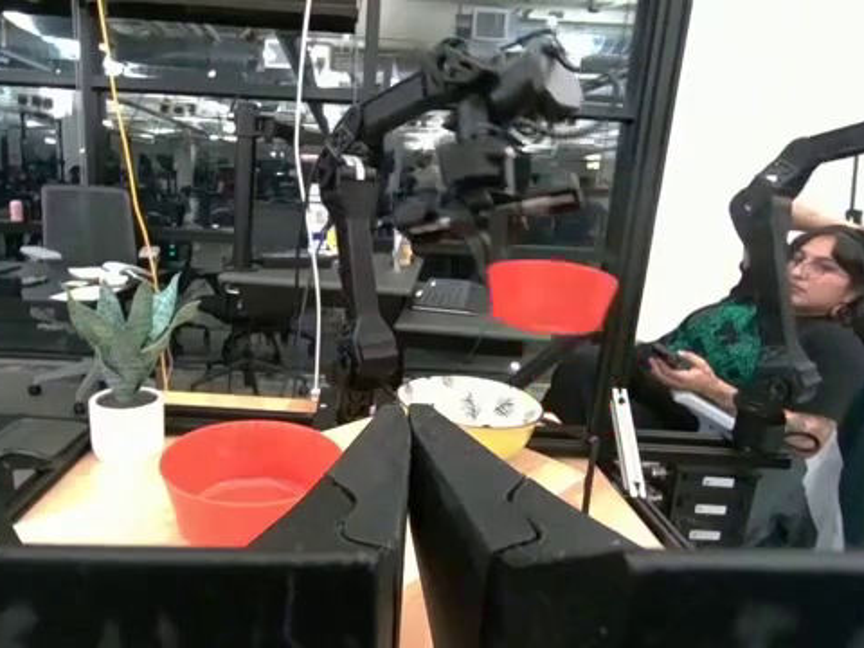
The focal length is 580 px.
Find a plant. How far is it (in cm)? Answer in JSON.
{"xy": [126, 339], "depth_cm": 78.8}
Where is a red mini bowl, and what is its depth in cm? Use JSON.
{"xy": [243, 467], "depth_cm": 44.3}
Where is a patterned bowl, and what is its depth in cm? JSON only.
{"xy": [486, 405], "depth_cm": 53.3}
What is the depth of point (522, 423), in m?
0.495
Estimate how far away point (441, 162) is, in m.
0.567
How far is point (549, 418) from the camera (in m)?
0.983
